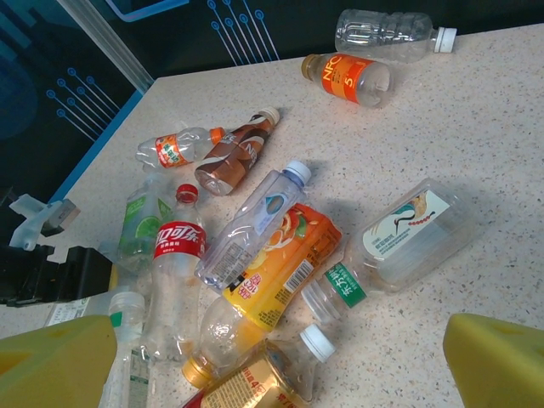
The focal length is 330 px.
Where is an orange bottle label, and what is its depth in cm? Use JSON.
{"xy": [342, 70], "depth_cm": 44.4}
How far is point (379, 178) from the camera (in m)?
0.395
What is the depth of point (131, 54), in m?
0.836
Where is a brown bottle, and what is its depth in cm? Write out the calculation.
Position in the image: (225, 166)
Edge pixels: (225, 135), (254, 162)
Size in pixels = √((254 − 225)² + (162 − 135)²) = 40 px
Real size ≈ 5.5 cm
Depth = focal length × real size ÷ size in pixels = 330 × 5.5 ÷ 40 = 45.4 cm
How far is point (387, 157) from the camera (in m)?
0.407
